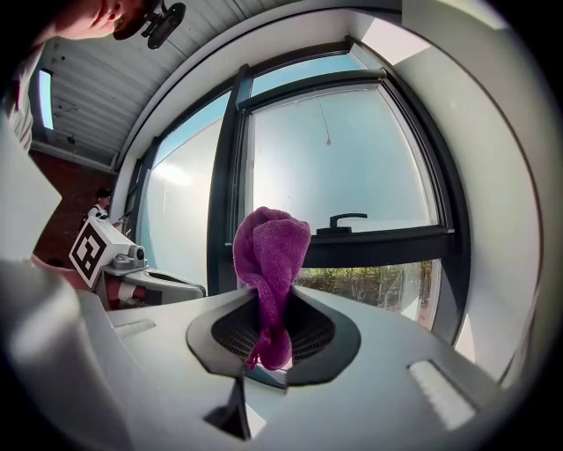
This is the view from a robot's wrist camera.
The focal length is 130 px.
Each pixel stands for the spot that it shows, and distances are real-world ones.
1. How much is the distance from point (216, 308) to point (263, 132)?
about 81 cm
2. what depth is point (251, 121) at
about 68 cm
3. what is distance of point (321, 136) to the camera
about 54 cm
